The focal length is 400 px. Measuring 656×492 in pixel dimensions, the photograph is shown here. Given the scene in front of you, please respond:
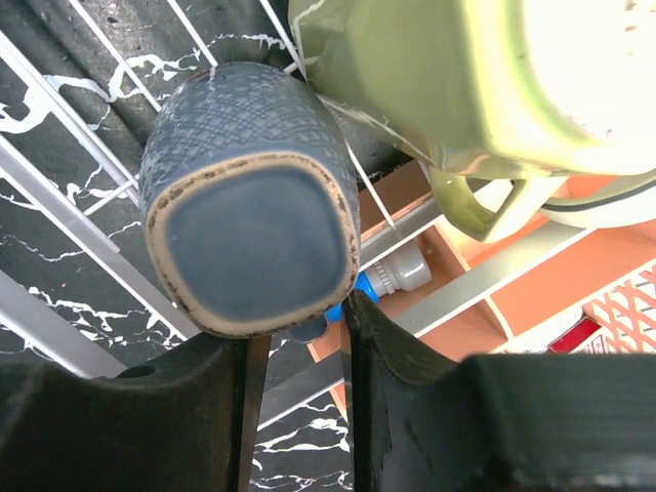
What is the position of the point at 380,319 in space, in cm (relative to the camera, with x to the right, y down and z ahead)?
(1.4, 1.9, 10.8)

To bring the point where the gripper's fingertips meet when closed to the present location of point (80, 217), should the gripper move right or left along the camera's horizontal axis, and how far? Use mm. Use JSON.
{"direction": "left", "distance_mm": 92}

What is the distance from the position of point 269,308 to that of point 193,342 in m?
0.019

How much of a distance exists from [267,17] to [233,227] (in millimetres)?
142

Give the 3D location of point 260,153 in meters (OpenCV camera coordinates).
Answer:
(-0.013, -0.018, 0.077)

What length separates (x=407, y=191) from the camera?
0.201m

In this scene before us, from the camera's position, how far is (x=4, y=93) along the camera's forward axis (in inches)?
6.91

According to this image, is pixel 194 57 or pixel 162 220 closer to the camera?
pixel 162 220

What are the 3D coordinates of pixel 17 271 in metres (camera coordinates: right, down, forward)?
(-0.166, 0.011, 0.213)

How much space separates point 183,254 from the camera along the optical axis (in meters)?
0.081

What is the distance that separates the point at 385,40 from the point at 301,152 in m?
0.025

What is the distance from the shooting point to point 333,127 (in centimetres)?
10.3

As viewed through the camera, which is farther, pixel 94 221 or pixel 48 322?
pixel 94 221

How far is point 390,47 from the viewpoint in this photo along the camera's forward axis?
6.9 centimetres

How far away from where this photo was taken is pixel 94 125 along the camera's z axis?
0.188 m

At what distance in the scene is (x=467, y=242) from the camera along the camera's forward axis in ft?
0.745

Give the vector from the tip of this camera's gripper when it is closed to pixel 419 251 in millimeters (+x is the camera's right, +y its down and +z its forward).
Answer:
(57, -16, 68)

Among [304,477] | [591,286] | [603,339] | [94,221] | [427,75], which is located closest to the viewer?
[427,75]

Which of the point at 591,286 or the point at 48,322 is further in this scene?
the point at 591,286

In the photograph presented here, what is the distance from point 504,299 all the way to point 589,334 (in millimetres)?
143

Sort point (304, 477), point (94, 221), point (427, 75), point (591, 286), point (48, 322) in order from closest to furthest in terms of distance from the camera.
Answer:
point (427, 75) → point (48, 322) → point (591, 286) → point (94, 221) → point (304, 477)

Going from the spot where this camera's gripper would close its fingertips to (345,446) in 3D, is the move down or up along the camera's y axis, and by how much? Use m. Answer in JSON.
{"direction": "down", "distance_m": 0.145}

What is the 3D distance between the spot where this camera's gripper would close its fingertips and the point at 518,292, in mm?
106

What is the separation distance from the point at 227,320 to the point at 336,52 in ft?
0.219

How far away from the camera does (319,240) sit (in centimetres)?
8.5

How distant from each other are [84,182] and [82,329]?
9.2cm

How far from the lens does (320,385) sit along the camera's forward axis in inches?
5.78
